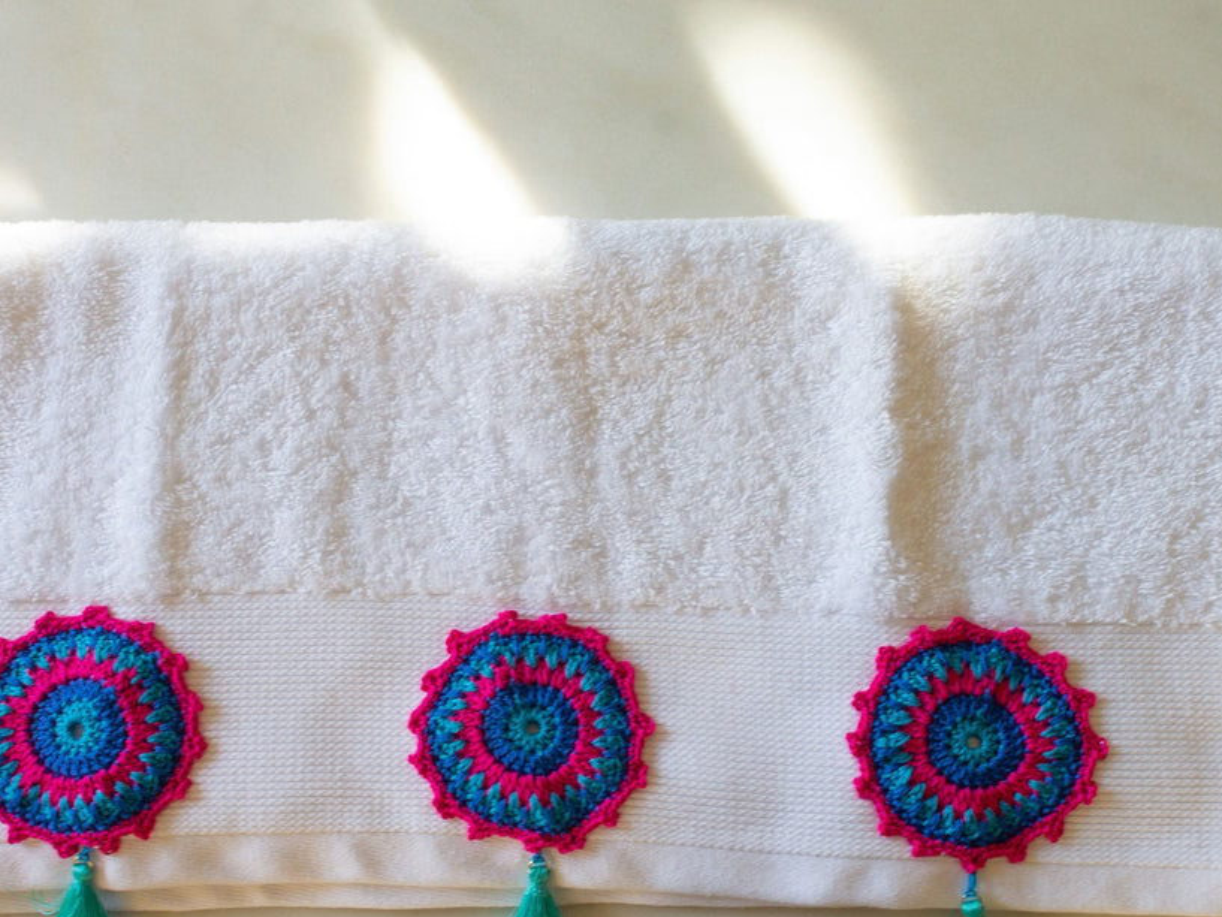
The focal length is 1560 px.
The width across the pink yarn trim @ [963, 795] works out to 0.075 m.
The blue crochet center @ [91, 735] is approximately 0.062 m in width.
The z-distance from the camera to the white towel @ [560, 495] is 0.455 m.
